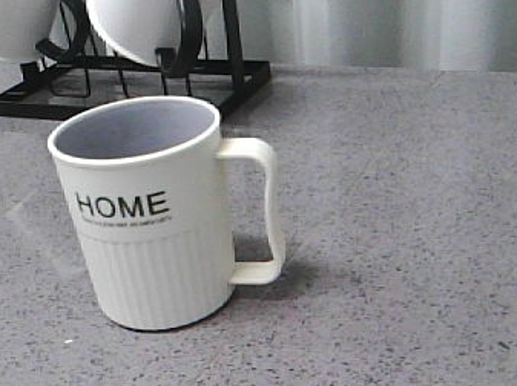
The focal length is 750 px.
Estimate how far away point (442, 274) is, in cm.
38.7
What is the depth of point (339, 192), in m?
0.480
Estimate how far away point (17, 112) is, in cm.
69.0
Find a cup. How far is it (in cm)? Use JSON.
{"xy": [137, 161], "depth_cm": 32.0}
